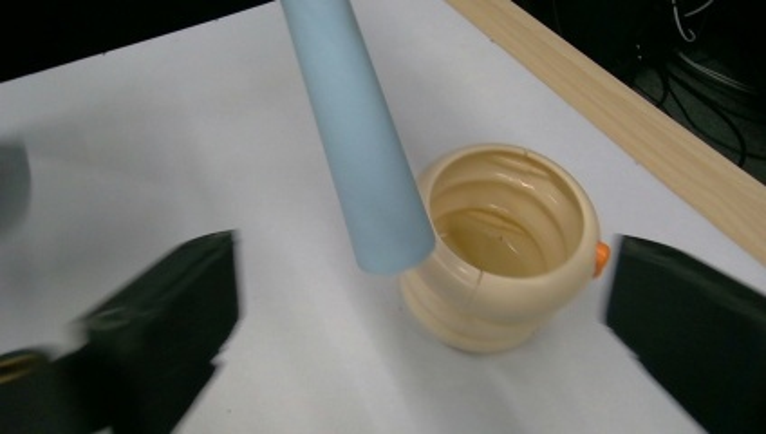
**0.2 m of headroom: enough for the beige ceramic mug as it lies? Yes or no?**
Yes.

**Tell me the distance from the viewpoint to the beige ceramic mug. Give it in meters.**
0.249

